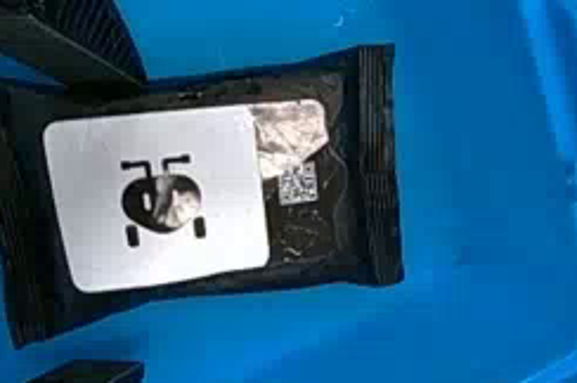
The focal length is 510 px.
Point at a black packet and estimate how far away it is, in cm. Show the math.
Location: (329, 199)
Opposite edges: (176, 78), (193, 293)
Size in the image = sqrt((193 - 176)^2 + (293 - 78)^2) = 216 px
True size ≈ 7.8 cm
Depth = focal length * true size / size in the image = 510 * 7.8 / 216 = 18.4 cm
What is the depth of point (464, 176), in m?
0.20
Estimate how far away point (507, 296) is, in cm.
19.9
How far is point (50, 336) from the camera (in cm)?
18.4
